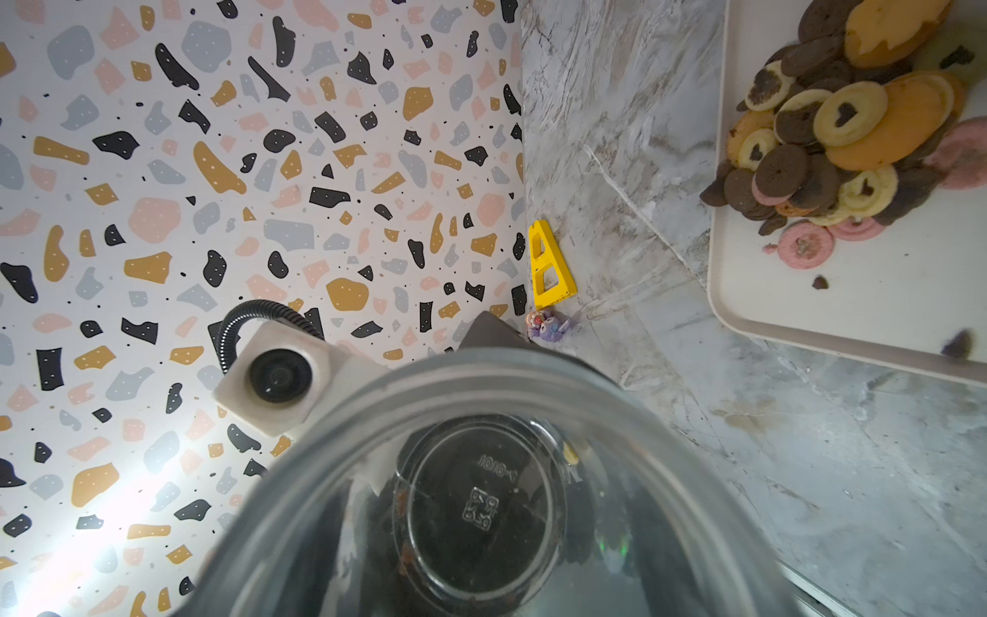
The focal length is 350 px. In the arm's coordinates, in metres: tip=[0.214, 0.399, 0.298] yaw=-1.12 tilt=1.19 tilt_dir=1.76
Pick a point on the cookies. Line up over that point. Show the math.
Cookies: at (844, 123)
Spot straight below the gripper: (941, 361)
Error right in the image ≈ -0.048 m
Error up in the image ≈ 0.124 m
Image right, in the arm's axes = (cos(yaw), sin(yaw)) = (cos(-1.12), sin(-1.12)) = (0.436, -0.900)
Image up, in the arm's axes = (-sin(yaw), cos(yaw)) = (0.900, 0.436)
Move = error right × image right + error up × image up = -0.048 × (0.436, -0.900) + 0.124 × (0.900, 0.436) = (0.091, 0.097) m
Target = tip + move = (0.214, 0.399) + (0.091, 0.097) = (0.305, 0.496) m
Distance to move = √(0.091² + 0.097²) = 0.133 m
Lined up before the move (within 0.02 m)? 0.133 ≥ 0.02, so no
